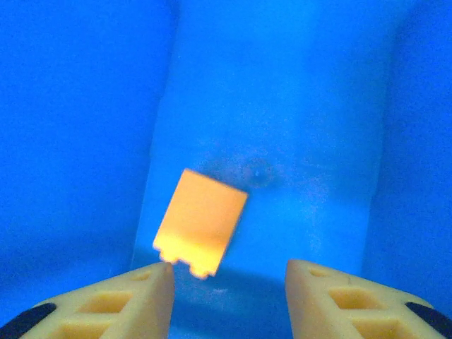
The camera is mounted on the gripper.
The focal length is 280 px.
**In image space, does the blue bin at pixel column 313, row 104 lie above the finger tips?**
Yes.

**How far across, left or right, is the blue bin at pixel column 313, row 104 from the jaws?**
47 mm to the right.

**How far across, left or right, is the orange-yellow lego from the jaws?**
12 mm to the left.

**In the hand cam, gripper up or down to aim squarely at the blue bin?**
Up.

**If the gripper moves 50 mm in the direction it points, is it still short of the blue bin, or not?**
Yes.

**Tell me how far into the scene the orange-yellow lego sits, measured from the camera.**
Around 124 mm.

